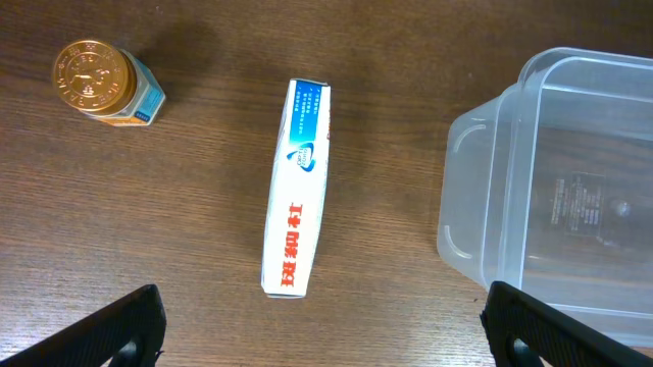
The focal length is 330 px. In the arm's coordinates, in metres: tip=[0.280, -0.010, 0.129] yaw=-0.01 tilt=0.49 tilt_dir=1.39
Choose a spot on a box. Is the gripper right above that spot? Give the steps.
Box: at (298, 187)
Spot straight below the gripper: (310, 248)
Error right in the image: about -0.007 m
Error up in the image: about 0.035 m
Image right, in the arm's axes = (cos(yaw), sin(yaw)) = (cos(-0.01), sin(-0.01)) = (1.000, -0.010)
Image up, in the arm's axes = (-sin(yaw), cos(yaw)) = (0.010, 1.000)
Move = error right * image right + error up * image up = -0.007 * (1.000, -0.010) + 0.035 * (0.010, 1.000) = (-0.007, 0.035) m
Target = tip + move = (0.280, -0.010) + (-0.007, 0.035) = (0.273, 0.025) m
Distance to move = sqrt((-0.007)^2 + 0.035^2) = 0.036 m
Lined up (within 0.02 m)? 0.036 >= 0.02, so no
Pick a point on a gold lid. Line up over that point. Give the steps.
Gold lid: at (94, 74)
Spot straight below the gripper: (310, 248)
Error right in the image: about -0.115 m
Error up in the image: about 0.093 m
Image right, in the arm's axes = (cos(yaw), sin(yaw)) = (cos(-0.01), sin(-0.01)) = (1.000, -0.010)
Image up, in the arm's axes = (-sin(yaw), cos(yaw)) = (0.010, 1.000)
Move = error right * image right + error up * image up = -0.115 * (1.000, -0.010) + 0.093 * (0.010, 1.000) = (-0.114, 0.094) m
Target = tip + move = (0.280, -0.010) + (-0.114, 0.094) = (0.166, 0.084) m
Distance to move = sqrt((-0.114)^2 + 0.094^2) = 0.148 m
Lined up to begin with (within 0.02 m)? 0.148 >= 0.02, so no
